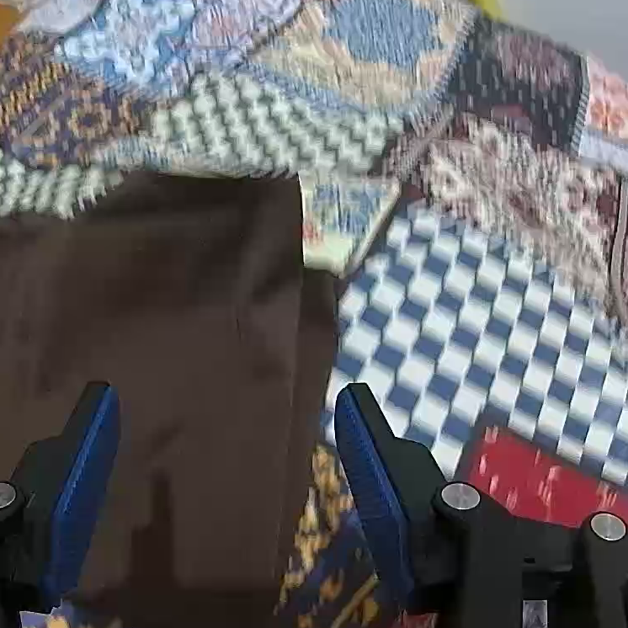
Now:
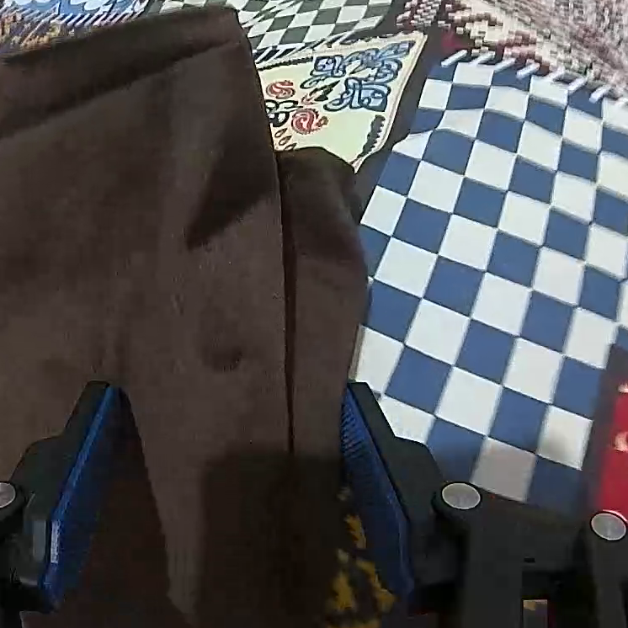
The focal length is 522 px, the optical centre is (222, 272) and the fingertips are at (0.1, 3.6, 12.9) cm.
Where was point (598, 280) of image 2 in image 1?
[479, 371]
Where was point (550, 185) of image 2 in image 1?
[461, 306]
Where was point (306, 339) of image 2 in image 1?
[297, 378]
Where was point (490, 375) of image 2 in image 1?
[402, 416]
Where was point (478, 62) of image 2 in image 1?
[432, 210]
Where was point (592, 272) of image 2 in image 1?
[476, 365]
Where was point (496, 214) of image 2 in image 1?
[421, 320]
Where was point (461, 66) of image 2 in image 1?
[420, 212]
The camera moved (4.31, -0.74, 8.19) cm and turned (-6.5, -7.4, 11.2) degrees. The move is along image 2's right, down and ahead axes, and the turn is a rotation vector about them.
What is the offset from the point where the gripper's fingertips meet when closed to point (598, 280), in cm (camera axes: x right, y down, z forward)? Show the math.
Same point in image 1: (479, 371)
Lens distortion: too large to triangulate
Depth ≈ 12.3 cm
Right of the camera ≈ 11.0 cm
Down from the camera ≈ 0.2 cm
From the fingertips = (right, down, depth) − fingertips = (11.0, 0.2, 12.3) − (0.1, 3.6, 12.9) = (10.9, -3.4, -0.6) cm
Would closing now pinch that exact spot? no
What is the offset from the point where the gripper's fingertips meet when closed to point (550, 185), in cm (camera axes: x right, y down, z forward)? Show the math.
Same point in image 1: (461, 306)
Lens distortion: too large to triangulate
Depth ≈ 13.9 cm
Right of the camera ≈ 10.3 cm
Down from the camera ≈ -2.7 cm
From the fingertips = (right, down, depth) − fingertips = (10.3, -2.7, 13.9) − (0.1, 3.6, 12.9) = (10.2, -6.3, 1.0) cm
Would closing now pinch that exact spot? no
